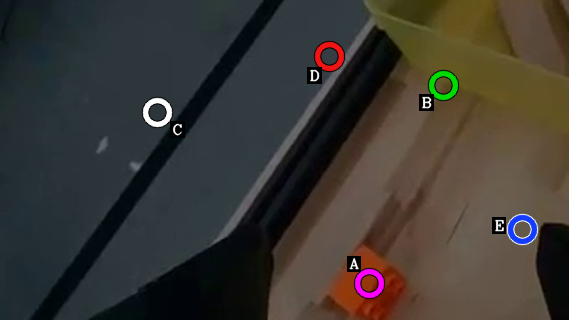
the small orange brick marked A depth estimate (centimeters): 27
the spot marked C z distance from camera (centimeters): 176
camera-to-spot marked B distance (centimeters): 34
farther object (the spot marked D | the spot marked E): spot marked D
